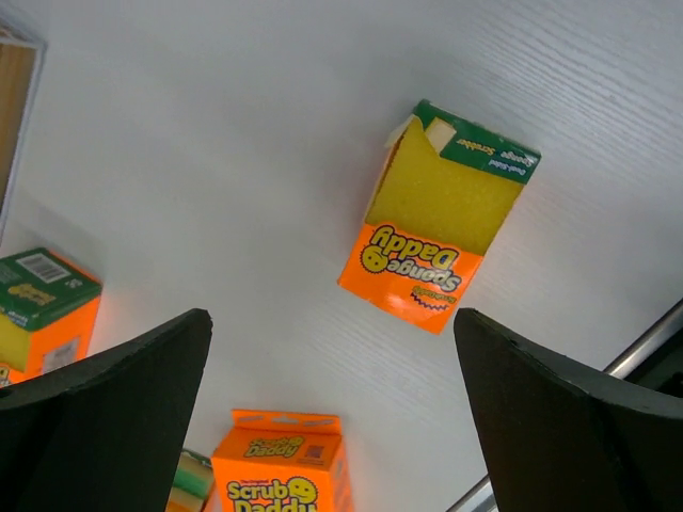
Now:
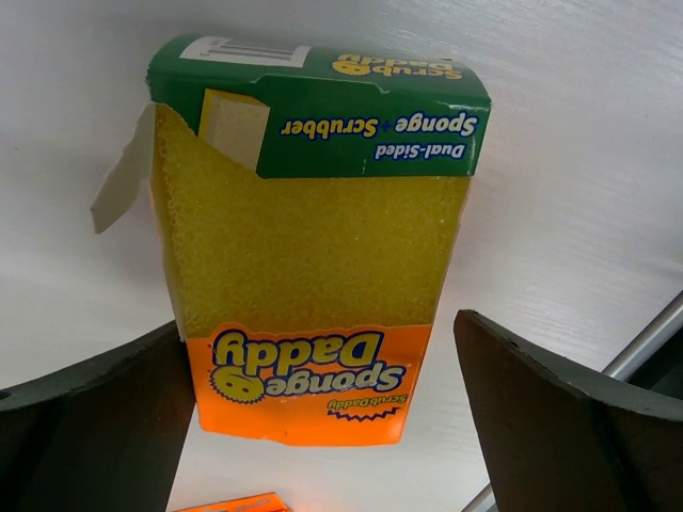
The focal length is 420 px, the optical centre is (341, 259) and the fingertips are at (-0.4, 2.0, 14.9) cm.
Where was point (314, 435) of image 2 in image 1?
[396, 307]
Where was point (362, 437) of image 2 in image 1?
[420, 320]
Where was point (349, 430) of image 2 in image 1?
[416, 311]
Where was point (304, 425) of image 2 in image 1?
[394, 297]
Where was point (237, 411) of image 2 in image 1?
[364, 276]
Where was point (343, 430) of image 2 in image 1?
[412, 310]
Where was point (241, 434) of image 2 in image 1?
[357, 292]
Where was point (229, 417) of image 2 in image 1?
[357, 279]
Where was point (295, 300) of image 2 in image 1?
[426, 220]
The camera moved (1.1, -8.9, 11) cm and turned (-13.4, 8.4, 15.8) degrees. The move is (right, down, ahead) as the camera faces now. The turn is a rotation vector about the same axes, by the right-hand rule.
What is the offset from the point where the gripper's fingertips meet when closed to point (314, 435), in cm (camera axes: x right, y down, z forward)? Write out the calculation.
Match in image 1: (396, 307)
Lens distortion: small
With the camera's turn undone = (396, 307) rotated by (13.4, -8.4, -15.8) degrees = (332, 201)
Shift in y = 201 − 435 = -234 px
Pixels from centre = 201 − 259 = -58 px
Depth = (focal length × move down − pixels from centre × move ahead) / shift = (420 × (-8.9) − (-58) × 11) / (-234) = (-3738 − (-638)) / (-234) = -3100 / (-234) = 13.2 cm
Right of the camera = (x − centre x) × depth / focal length = (314 − 341) × 13.2 / 420 = -0.8 cm
Down from the camera = (y − centre y) × depth / focal length = (435 − 259) × 13.2 / 420 = 5.5 cm
From the fingertips = (right, down, depth) − fingertips = (-0.8, 5.5, 13.2) − (-0.4, 2.0, 14.9) = (-0.4, 3.5, -1.7) cm
Is that point where the fingertips would close? maybe
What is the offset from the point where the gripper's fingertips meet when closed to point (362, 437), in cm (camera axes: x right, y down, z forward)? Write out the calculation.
Match in image 1: (420, 320)
Lens distortion: small
With the camera's turn undone = (420, 320) rotated by (13.4, -8.4, -15.8) degrees = (358, 207)
Shift in y = 207 − 437 = -230 px
Pixels from centre = 207 − 259 = -52 px
Depth = (focal length × move down − pixels from centre × move ahead) / shift = (420 × (-8.9) − (-52) × 11) / (-230) = (-3738 − (-572)) / (-230) = -3166 / (-230) = 13.8 cm
Right of the camera = (x − centre x) × depth / focal length = (362 − 341) × 13.8 / 420 = 0.7 cm
Down from the camera = (y − centre y) × depth / focal length = (437 − 259) × 13.8 / 420 = 5.8 cm
From the fingertips = (right, down, depth) − fingertips = (0.7, 5.8, 13.8) − (-0.4, 2.0, 14.9) = (1.1, 3.8, -1.1) cm
Is that point where the fingertips would close? maybe
